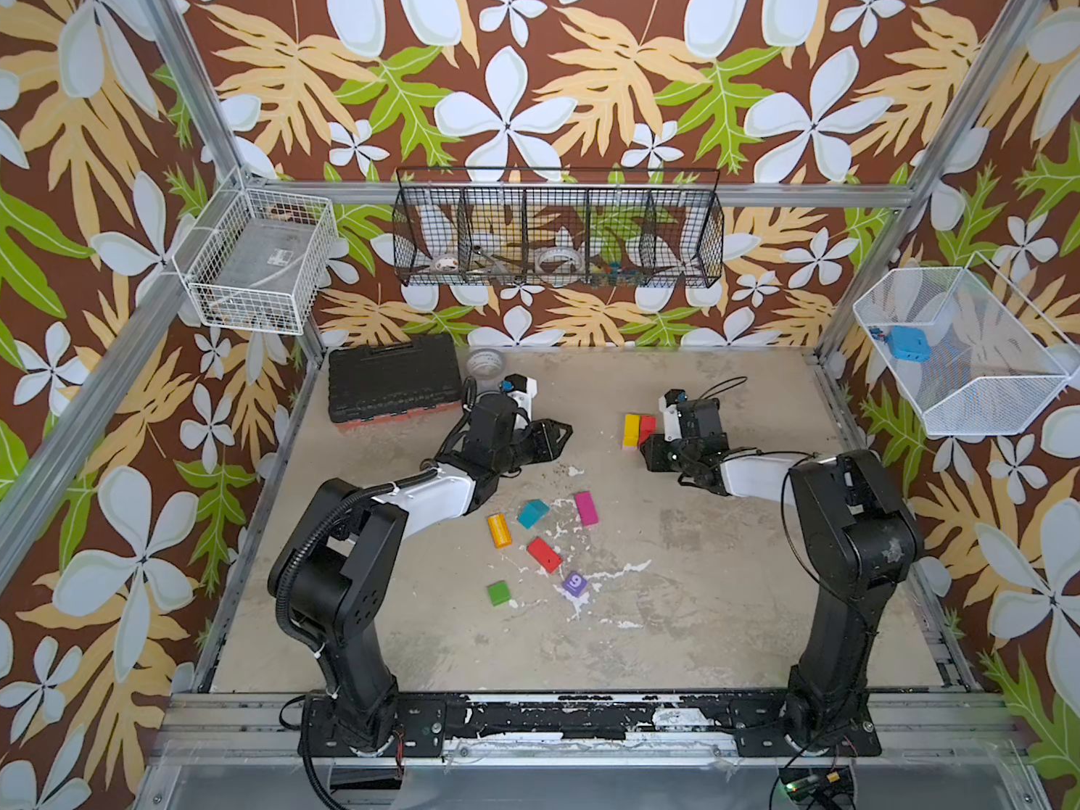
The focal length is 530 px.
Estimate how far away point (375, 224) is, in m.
1.015
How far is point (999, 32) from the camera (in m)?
0.763
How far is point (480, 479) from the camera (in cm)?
70.2
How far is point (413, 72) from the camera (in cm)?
81.0
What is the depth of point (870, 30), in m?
0.774
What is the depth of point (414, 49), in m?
0.784
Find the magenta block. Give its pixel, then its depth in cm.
(583, 499), 99.2 cm
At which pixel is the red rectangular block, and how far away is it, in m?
(539, 547), 0.938 m
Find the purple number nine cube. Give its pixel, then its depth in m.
(575, 583), 0.876 m
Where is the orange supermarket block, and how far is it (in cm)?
(499, 526), 94.6 cm
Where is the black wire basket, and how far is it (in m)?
(481, 224), 0.989 m
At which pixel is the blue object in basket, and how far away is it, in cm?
(911, 343), 87.6 cm
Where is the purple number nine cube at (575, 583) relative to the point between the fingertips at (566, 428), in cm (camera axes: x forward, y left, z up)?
-4.8, -1.4, -25.2
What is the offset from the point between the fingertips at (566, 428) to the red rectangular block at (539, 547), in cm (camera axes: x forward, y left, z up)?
1.4, 4.7, -21.1
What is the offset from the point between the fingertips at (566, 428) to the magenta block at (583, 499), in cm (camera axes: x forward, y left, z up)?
6.8, -3.5, -13.6
